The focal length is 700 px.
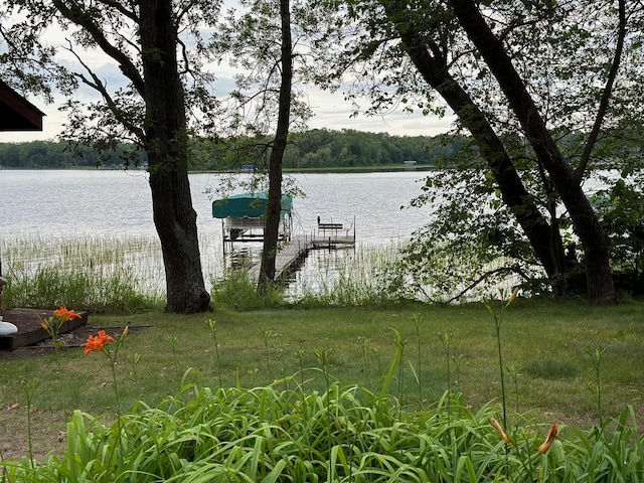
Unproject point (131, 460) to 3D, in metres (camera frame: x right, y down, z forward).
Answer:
(-0.66, 0.76, 2.43)

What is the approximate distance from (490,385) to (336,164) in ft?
70.6

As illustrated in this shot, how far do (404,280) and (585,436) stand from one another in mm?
9636

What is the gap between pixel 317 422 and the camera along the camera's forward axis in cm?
271

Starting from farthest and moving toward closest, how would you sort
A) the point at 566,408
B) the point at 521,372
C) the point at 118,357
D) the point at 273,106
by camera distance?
1. the point at 273,106
2. the point at 118,357
3. the point at 521,372
4. the point at 566,408

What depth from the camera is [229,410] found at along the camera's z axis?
2.88m

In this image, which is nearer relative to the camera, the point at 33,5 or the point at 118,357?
the point at 118,357

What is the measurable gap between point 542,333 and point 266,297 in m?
5.79

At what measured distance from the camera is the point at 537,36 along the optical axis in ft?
33.7

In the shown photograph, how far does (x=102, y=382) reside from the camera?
20.3ft

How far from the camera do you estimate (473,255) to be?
39.4ft

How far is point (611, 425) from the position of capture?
4.67 metres

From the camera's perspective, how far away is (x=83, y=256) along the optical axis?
1791cm

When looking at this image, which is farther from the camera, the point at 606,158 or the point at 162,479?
the point at 606,158

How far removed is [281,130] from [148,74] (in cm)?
560

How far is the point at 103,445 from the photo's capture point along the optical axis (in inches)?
105

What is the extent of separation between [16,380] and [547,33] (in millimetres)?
8140

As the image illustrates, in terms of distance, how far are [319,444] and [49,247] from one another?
1988 centimetres

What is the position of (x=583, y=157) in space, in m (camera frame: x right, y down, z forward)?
(3.80, -1.22, 10.14)

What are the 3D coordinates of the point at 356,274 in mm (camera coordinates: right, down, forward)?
(786, 740, 15766)

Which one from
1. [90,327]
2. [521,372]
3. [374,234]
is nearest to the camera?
[521,372]

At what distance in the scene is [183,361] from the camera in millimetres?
6891

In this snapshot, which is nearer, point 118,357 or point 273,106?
point 118,357
